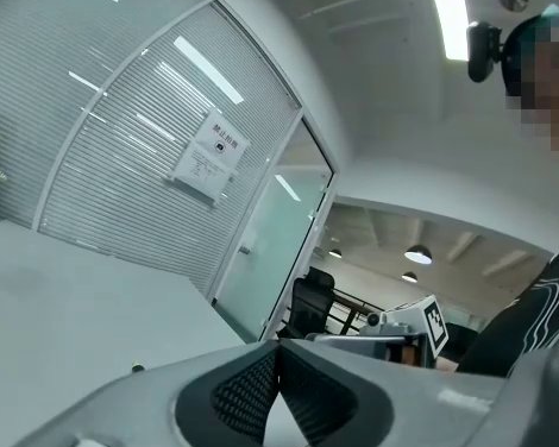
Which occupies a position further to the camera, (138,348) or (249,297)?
(249,297)

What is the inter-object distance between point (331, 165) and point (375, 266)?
499.3 cm

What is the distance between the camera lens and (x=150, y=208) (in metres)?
0.889

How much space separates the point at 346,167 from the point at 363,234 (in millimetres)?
4394

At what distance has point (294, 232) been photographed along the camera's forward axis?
88.49 inches

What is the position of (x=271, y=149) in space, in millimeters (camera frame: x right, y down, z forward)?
(-65, -622, 1476)

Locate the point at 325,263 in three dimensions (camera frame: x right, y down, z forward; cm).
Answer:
(178.6, 152.6, 670.7)

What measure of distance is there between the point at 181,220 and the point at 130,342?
2.695 feet

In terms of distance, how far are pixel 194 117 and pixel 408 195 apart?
2.146 m

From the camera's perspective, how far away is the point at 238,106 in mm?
1176

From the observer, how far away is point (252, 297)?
2.094 metres

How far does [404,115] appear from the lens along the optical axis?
2.232m

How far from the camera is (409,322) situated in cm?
17.3

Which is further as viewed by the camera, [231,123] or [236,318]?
[236,318]

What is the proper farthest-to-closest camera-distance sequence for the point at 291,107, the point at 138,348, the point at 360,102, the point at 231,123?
the point at 360,102 > the point at 291,107 > the point at 231,123 > the point at 138,348

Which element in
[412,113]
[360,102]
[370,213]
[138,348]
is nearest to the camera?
[138,348]

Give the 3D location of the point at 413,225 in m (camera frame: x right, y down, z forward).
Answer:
(3.802, -0.062, 4.436)

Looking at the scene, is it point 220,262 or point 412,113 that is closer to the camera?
point 220,262

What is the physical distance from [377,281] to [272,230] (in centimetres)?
530.8

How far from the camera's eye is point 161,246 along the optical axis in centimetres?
95.2

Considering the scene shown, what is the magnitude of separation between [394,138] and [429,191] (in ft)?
3.552

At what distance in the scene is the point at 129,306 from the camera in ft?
1.461

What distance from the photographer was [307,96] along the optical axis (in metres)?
1.652
